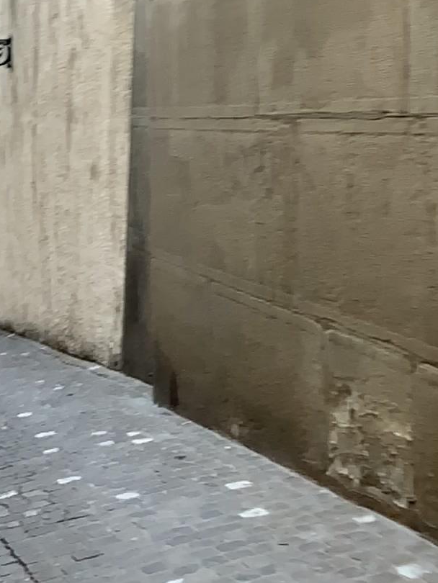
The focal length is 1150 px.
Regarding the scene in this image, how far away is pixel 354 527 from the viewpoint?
444 cm

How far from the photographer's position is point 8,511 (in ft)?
16.6

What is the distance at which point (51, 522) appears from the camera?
15.9 ft

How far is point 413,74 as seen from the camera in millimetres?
4016

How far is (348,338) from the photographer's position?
15.7ft

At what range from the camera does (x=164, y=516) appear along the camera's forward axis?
4.79 metres

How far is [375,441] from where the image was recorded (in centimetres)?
463

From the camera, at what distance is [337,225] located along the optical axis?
478 centimetres
